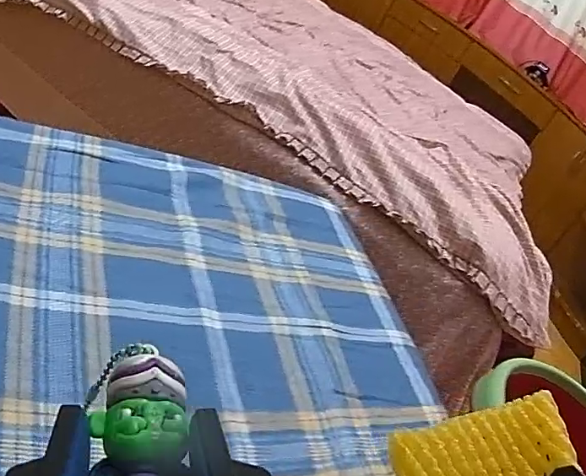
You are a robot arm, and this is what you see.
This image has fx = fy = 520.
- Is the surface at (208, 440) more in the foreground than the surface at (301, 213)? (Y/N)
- Y
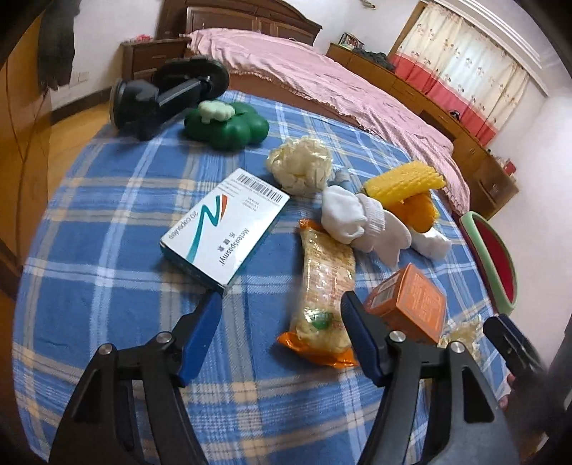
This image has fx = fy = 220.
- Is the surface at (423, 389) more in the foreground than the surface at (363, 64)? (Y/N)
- Y
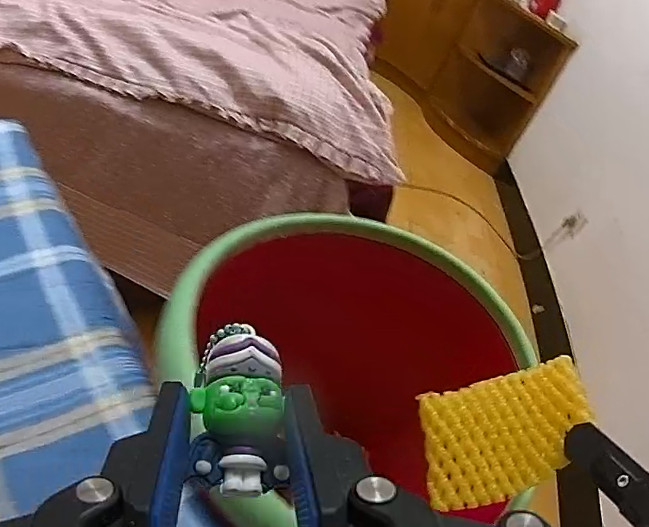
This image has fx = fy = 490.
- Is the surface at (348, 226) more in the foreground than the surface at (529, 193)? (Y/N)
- Y
